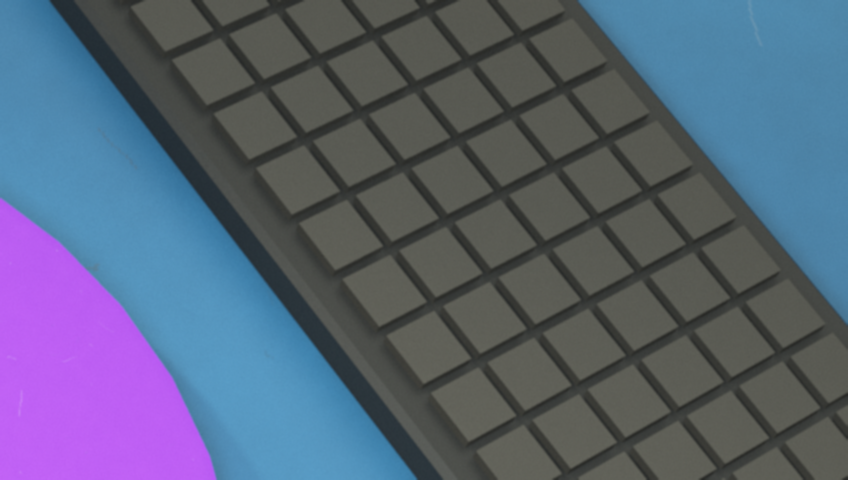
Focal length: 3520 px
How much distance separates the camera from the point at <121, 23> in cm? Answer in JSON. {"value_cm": 92.2}
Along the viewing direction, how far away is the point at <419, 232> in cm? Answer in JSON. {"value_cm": 91.2}
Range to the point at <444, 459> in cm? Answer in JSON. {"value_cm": 87.6}
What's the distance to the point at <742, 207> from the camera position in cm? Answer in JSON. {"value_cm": 94.9}
